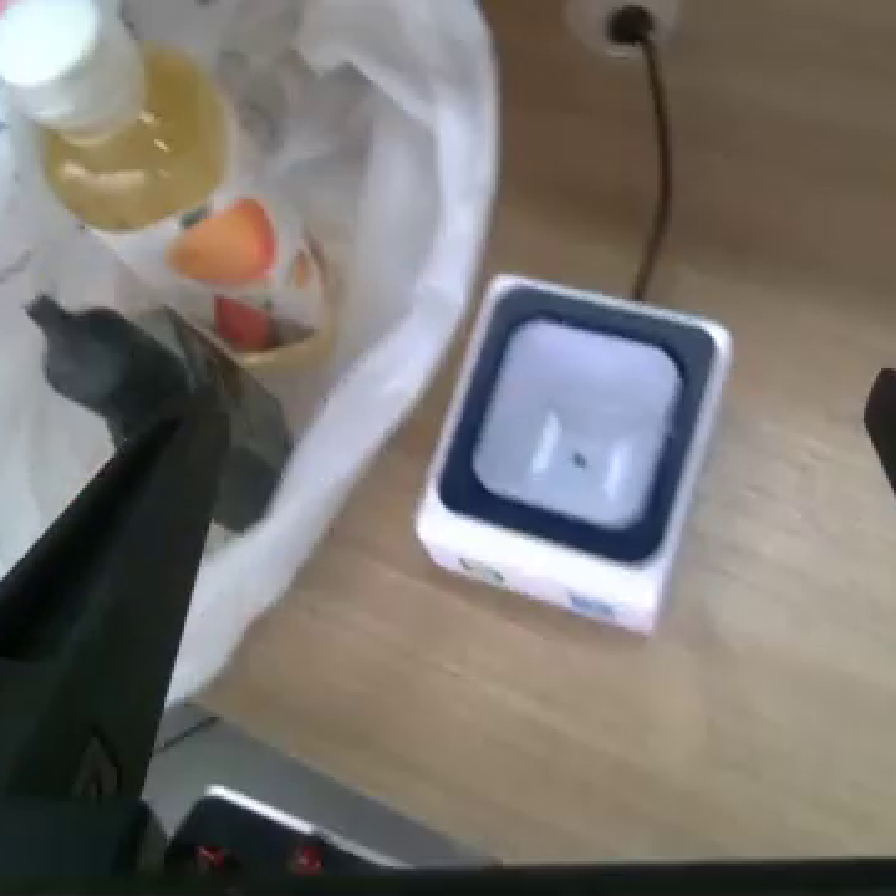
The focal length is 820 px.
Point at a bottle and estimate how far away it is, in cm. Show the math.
Pixel: (148, 160)
Edge pixels: (87, 226), (242, 131)
Apparent size = √((242 − 87)² + (226 − 131)²) = 182 px
Actual size ≈ 6.5 cm
Distance = focal length × actual size / apparent size = 820 × 6.5 / 182 = 29.3 cm
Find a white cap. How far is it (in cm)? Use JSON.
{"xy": [60, 46], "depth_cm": 24.4}
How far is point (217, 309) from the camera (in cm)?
33.4
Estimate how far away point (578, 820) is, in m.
0.30
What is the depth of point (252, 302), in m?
0.33
